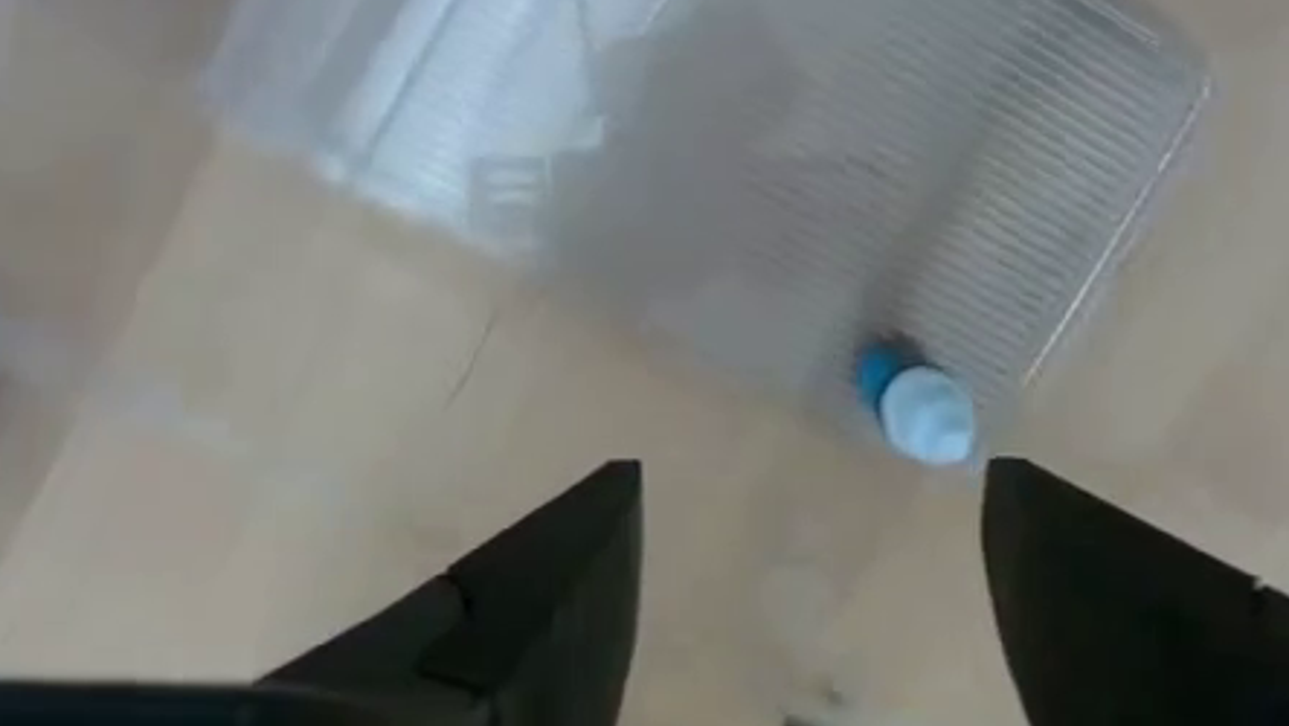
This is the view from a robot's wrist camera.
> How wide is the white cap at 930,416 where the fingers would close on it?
about 2.1 centimetres
